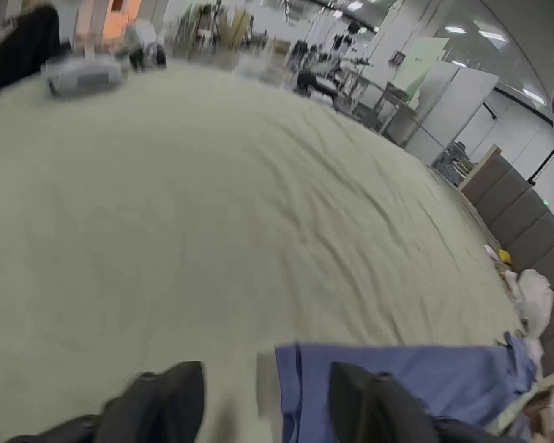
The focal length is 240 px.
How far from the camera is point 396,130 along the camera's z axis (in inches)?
142.88

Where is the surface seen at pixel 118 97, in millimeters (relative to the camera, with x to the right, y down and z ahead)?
(-301, -257, 368)

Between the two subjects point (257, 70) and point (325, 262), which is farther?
point (257, 70)

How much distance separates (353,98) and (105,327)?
4.468 m

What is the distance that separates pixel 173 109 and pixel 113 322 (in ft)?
1.289

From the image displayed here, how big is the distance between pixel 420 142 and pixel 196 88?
3.308 meters

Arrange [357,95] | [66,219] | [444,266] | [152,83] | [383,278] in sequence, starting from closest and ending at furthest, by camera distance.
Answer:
[66,219] → [383,278] → [444,266] → [152,83] → [357,95]

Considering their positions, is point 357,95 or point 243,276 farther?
point 357,95

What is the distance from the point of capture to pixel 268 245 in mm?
234

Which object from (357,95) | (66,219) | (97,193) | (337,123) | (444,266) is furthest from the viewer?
(357,95)

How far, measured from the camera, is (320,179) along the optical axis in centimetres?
38.5

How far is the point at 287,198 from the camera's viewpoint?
0.307m

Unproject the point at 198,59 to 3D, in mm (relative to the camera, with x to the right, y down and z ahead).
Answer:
(-1258, -2785, 3351)

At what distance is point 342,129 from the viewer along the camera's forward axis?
2.388 feet

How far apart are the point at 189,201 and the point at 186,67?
0.735 m

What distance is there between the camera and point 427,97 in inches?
116.72

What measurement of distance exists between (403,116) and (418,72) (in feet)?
2.734

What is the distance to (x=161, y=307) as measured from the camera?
147 millimetres

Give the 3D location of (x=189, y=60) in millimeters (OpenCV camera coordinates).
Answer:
(-1353, -2678, 3203)

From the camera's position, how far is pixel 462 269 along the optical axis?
0.431 m

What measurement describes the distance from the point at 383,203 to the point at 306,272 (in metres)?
0.286

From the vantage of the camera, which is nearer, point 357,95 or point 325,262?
point 325,262

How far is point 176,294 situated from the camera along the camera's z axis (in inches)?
6.26
